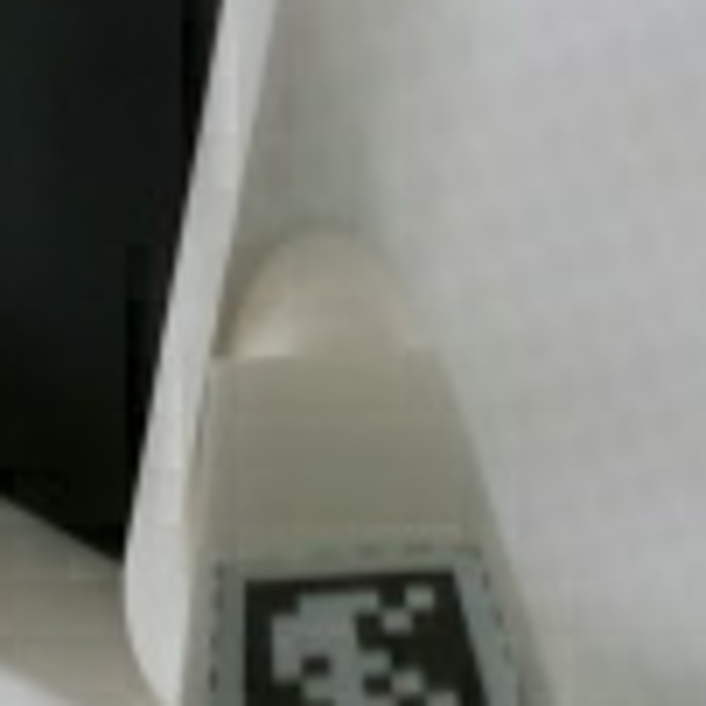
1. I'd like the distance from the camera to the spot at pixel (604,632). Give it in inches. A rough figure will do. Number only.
8
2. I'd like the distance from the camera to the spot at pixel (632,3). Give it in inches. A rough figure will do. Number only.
7
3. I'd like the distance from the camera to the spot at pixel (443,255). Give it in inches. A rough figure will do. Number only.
7
